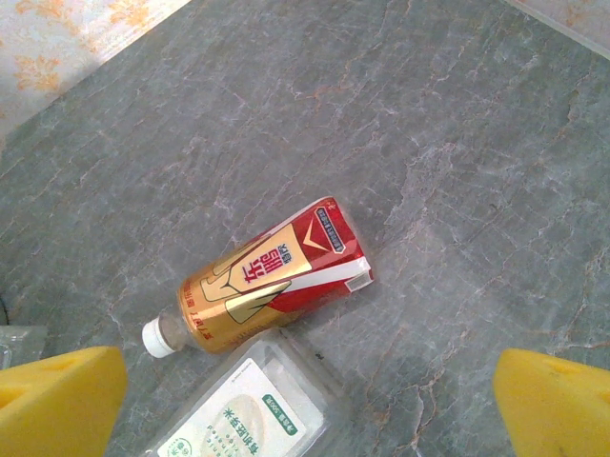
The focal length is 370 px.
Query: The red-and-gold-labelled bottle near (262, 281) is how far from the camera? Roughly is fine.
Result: 26 cm
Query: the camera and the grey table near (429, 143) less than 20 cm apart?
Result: no
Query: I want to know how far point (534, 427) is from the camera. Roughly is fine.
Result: 8 cm
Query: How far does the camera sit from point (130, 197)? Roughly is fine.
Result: 40 cm
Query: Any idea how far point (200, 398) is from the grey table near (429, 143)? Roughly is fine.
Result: 28 cm
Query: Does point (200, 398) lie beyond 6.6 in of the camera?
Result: yes
